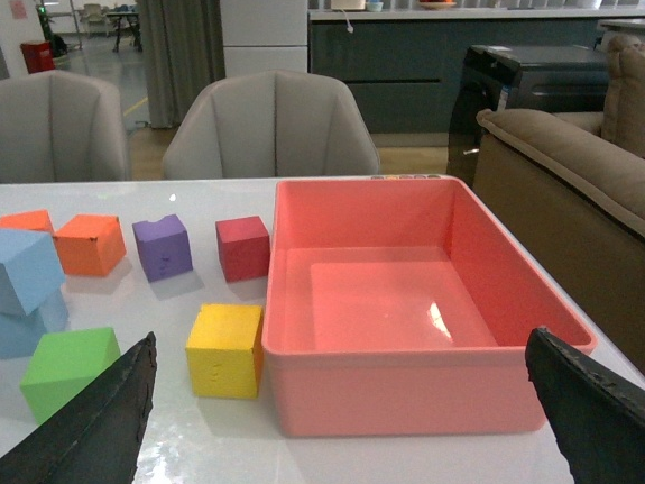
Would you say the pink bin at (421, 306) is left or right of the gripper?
right
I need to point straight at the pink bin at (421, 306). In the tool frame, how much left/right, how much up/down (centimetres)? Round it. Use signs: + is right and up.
15, -25
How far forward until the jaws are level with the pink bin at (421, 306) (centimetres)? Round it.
34
